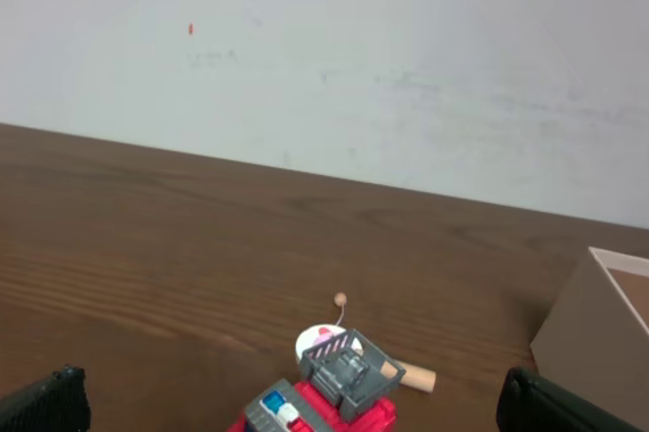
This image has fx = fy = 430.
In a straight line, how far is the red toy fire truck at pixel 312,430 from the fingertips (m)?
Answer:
0.114 m
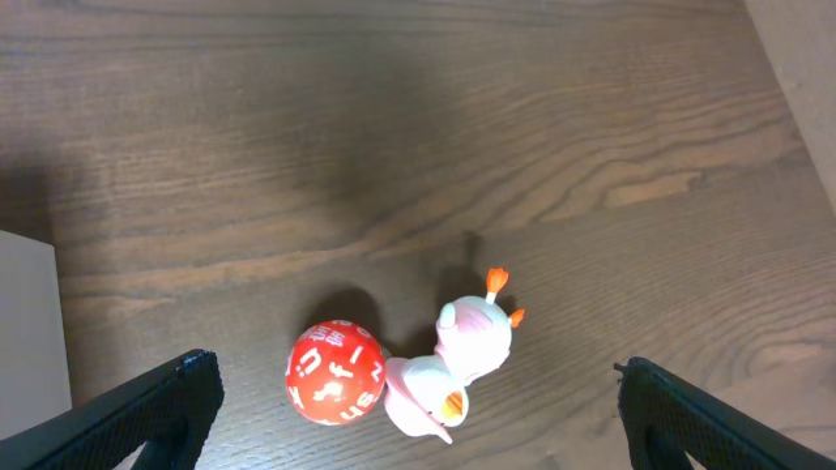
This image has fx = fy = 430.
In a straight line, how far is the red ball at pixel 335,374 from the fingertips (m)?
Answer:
0.165 m
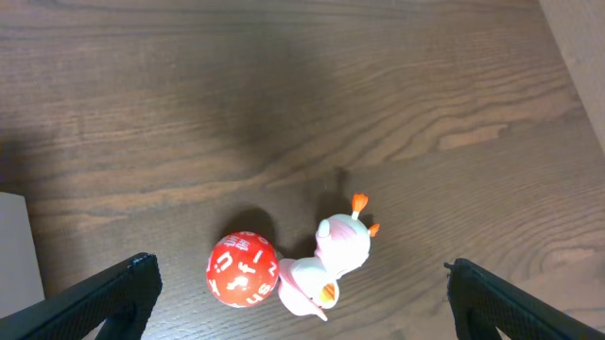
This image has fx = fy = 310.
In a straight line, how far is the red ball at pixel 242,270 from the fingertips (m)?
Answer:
0.165 m
